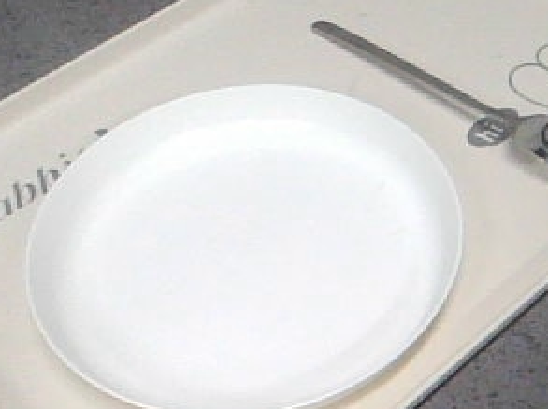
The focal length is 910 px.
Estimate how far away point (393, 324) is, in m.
0.371
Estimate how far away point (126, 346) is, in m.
0.373
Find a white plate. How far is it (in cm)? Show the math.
Location: (247, 247)
Endpoints: (28, 253), (459, 253)
Span in pixels = 459 − 28 = 431 px
Actual span ≈ 18.1 cm
Depth = focal length × actual span / span in pixels = 910 × 18.1 / 431 = 38.2 cm
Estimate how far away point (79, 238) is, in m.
0.406
